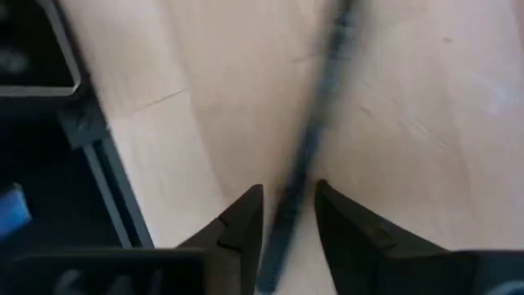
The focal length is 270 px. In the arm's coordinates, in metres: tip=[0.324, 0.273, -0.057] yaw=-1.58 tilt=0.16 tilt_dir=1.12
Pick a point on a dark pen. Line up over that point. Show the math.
Dark pen: pixel (315, 132)
Spot straight below the gripper: (289, 187)
Gap right in the picture ≈ 0.010 m
Gap up in the picture ≈ 0.025 m
Picture right, in the arm's axes = (cos(yaw), sin(yaw)) = (cos(-1.58), sin(-1.58)) = (-0.009, -1.000)
Picture up, in the arm's axes = (-sin(yaw), cos(yaw)) = (1.000, -0.009)
Move = gap right × picture right + gap up × picture up = 0.010 × (-0.009, -1.000) + 0.025 × (1.000, -0.009) = (0.025, -0.010) m
Target = tip + move = (0.324, 0.273) + (0.025, -0.010) = (0.349, 0.263) m
Distance to move = √(0.025² + (-0.010)²) = 0.027 m
Already lined up (within 0.02 m)? 0.027 ≥ 0.02, so no
